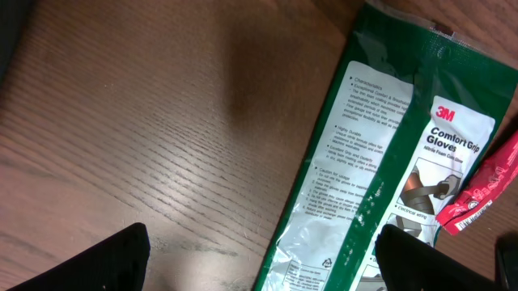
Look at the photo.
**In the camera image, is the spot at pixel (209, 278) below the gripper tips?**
yes

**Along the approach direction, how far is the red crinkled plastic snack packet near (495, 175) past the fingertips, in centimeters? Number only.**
10.0

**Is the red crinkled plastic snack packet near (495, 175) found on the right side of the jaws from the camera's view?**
yes

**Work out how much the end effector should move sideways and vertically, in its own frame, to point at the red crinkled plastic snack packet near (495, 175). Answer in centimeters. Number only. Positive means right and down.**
(18.2, 3.6)

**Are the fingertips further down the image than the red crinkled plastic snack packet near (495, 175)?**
yes

